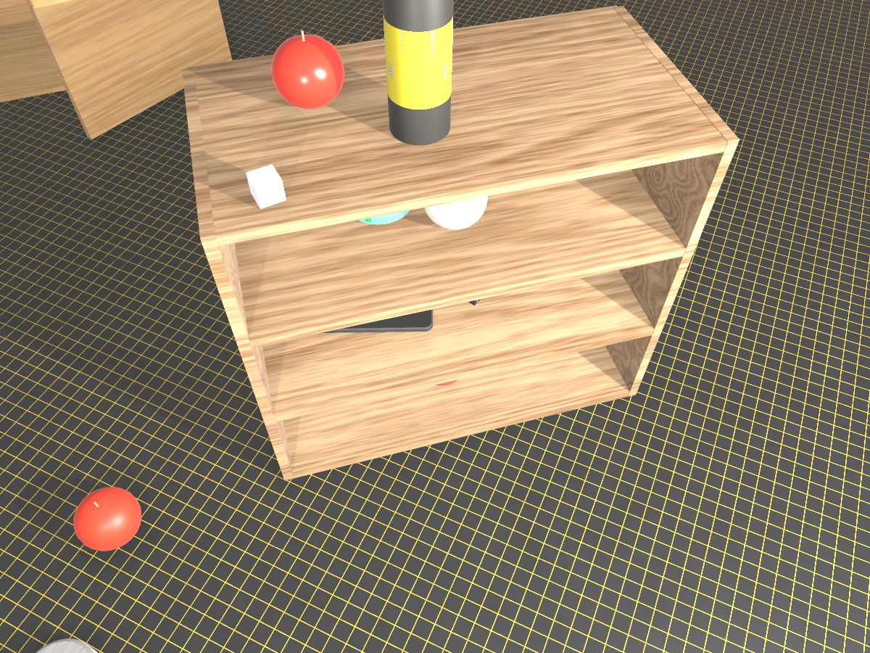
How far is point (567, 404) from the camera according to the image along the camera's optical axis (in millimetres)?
1022

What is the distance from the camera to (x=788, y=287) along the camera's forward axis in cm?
117.9

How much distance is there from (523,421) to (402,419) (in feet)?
0.56

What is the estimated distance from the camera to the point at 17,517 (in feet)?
3.04

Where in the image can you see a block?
[266, 186]

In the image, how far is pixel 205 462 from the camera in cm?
97.6

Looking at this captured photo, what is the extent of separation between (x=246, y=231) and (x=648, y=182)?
0.49 metres

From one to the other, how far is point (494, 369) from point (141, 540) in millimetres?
495

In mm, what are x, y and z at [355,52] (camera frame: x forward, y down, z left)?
(789, -300, 87)

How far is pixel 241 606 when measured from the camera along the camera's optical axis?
858mm

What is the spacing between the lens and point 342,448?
97.6 centimetres

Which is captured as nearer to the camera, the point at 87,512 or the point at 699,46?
the point at 87,512

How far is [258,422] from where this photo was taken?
3.331ft

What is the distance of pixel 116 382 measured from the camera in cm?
105.6

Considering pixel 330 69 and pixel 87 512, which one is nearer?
pixel 330 69

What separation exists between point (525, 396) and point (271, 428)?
36.8 cm

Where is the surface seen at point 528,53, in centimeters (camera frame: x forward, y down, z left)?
(79.0, -30.0, -10.2)

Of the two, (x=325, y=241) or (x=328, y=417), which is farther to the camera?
(x=328, y=417)
